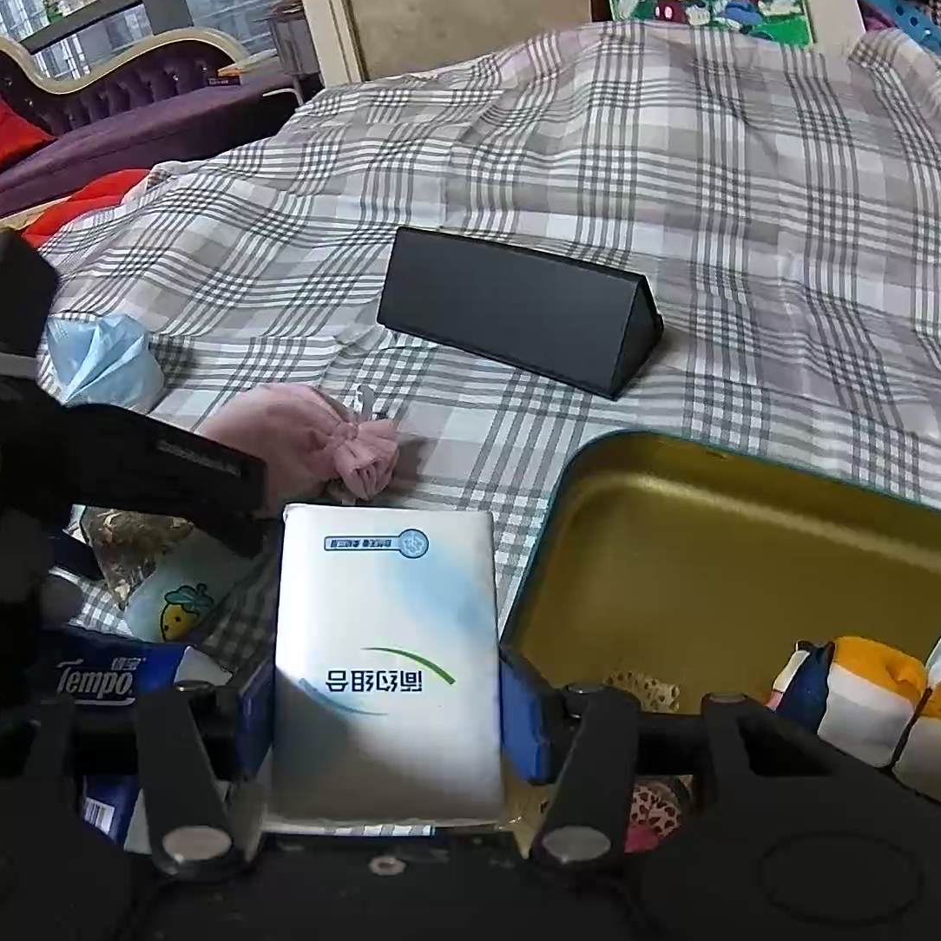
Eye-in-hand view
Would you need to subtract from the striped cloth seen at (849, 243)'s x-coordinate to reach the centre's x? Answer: yes
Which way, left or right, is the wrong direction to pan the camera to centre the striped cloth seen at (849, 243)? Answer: left
